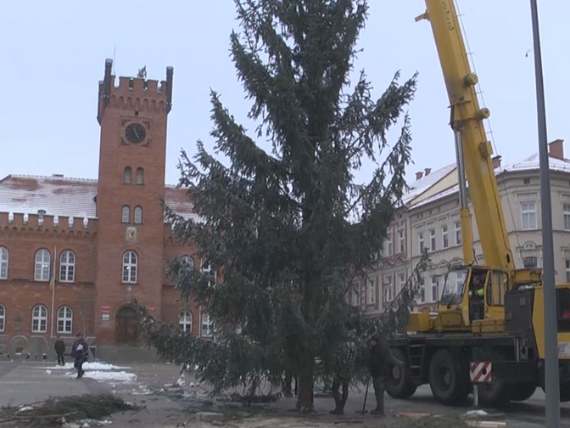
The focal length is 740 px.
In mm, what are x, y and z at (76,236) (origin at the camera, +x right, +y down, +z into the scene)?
(-15879, 1717, 56416)

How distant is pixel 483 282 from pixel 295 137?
5.90 meters

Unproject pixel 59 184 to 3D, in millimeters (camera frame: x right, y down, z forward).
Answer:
(-19052, -2473, 62686)

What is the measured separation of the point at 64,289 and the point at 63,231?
439cm

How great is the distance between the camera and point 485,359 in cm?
1604

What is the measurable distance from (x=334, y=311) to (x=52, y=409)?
534 cm

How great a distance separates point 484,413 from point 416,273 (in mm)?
3270

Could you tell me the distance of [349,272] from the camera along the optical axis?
15.0 m

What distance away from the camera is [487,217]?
674 inches

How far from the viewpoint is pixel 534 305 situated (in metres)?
14.9

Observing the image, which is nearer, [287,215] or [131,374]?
[287,215]

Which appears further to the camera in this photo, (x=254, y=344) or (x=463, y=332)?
(x=463, y=332)

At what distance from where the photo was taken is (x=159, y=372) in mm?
35006

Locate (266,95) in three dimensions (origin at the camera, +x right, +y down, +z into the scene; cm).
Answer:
(-37, -241, 1504)

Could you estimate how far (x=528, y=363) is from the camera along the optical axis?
1531cm

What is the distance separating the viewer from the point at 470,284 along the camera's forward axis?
17.3 m

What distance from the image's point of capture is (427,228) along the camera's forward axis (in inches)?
1943

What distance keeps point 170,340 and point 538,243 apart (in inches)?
1218

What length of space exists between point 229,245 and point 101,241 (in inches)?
1650

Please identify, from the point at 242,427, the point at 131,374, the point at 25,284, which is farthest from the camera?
the point at 25,284

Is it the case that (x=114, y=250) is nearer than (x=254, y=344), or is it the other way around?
(x=254, y=344)

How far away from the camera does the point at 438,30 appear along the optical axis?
17586 mm

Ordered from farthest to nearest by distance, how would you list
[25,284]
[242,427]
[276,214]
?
1. [25,284]
2. [276,214]
3. [242,427]
